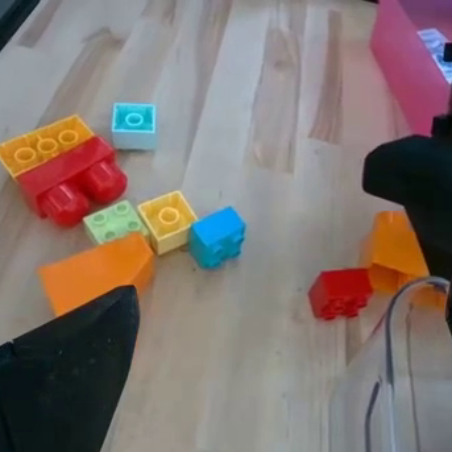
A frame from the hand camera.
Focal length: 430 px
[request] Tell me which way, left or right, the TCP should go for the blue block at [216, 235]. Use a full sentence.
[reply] The lateral correction needed for the blue block at [216, 235] is to the left.
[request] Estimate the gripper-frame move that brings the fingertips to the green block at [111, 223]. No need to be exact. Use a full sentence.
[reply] The gripper should go 11 cm to the left, 4 cm down and 17 cm forward.
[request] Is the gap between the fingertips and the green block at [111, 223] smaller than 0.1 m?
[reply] no
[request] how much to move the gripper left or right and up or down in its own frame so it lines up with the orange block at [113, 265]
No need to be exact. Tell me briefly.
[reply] It's 10 cm to the left and 5 cm down.
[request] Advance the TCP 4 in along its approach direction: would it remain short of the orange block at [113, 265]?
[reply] yes
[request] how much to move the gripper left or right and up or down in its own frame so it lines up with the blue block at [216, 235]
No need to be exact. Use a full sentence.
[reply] Move the gripper 4 cm to the left and 4 cm down.
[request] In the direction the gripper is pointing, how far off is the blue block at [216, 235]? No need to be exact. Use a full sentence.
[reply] Measured along the approach axis, the fingertips are short of the blue block at [216, 235] by 16 cm.
